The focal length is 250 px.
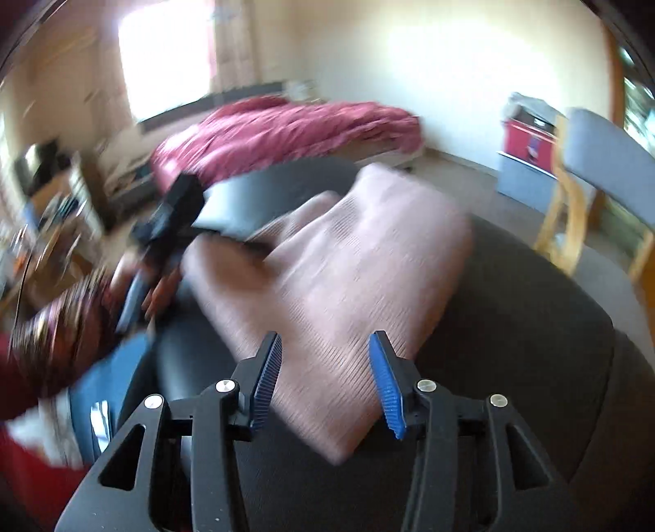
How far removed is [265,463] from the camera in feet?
0.530

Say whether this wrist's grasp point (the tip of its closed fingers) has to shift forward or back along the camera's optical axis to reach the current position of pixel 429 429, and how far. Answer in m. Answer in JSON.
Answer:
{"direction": "back", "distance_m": 0.073}

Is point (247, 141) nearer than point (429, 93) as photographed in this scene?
Yes

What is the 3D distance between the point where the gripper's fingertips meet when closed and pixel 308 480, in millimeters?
125

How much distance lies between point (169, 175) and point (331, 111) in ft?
3.264

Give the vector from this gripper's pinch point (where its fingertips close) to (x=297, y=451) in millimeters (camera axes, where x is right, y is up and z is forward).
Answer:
(-21, -106, 39)

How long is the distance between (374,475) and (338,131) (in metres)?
1.312

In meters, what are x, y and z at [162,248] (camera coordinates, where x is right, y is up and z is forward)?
(-0.175, 0.029, 0.237)

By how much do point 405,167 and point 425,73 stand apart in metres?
1.102

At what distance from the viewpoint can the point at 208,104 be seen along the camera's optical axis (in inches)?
81.77

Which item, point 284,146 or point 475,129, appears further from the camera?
point 475,129

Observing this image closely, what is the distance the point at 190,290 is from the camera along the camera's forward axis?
31.0cm

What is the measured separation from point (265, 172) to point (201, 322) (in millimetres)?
493

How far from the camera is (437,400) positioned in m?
0.066

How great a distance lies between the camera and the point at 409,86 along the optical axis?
1.918m

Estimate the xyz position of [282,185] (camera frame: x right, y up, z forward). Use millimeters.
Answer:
(-90, 203, 544)

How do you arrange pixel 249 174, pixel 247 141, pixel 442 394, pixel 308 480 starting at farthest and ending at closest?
pixel 247 141 > pixel 249 174 > pixel 308 480 > pixel 442 394

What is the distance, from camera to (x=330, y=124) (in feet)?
3.620

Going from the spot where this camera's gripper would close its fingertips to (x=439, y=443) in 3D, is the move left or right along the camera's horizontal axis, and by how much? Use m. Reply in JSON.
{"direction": "right", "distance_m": 0.029}

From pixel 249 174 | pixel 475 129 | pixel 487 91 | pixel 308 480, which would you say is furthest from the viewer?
pixel 475 129

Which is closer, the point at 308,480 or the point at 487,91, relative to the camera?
the point at 308,480

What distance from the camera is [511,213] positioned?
134.9cm

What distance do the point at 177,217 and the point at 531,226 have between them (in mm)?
1833

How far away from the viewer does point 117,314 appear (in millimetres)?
236

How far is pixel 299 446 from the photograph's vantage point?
0.563 ft

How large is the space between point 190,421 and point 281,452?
145 mm

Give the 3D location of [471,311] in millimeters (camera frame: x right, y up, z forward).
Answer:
(167, -41, 248)
